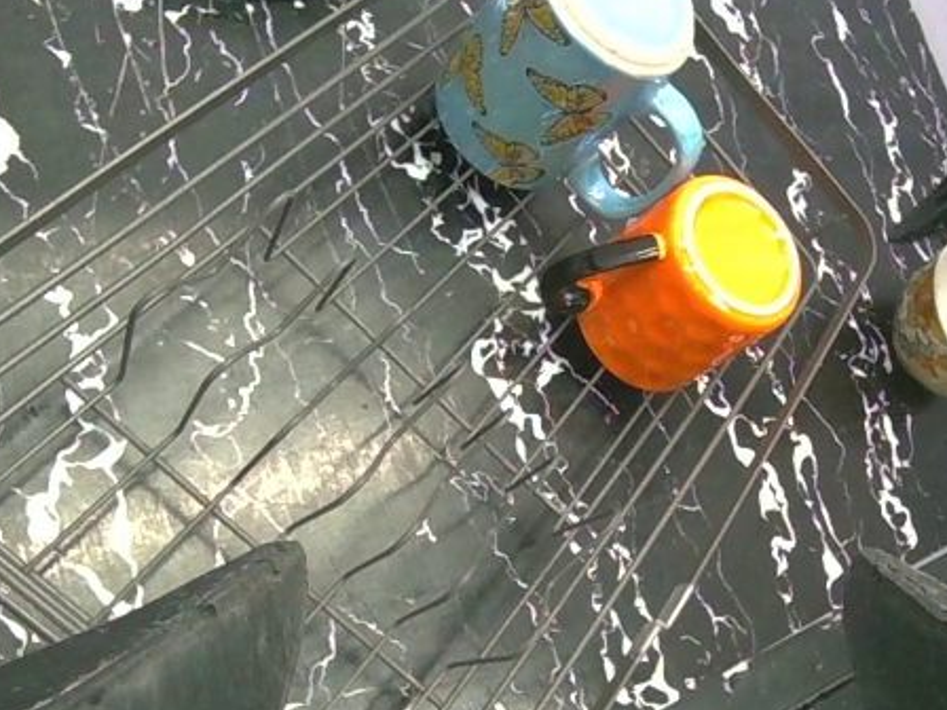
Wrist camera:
> Which side edge, right or left, would the dish rack near 256,358 leave the frame through if it took the shortest horizontal path out?
left
> Gust hitting the dish rack near 256,358 on its outward-facing side: would it move right or left in the photo?
right
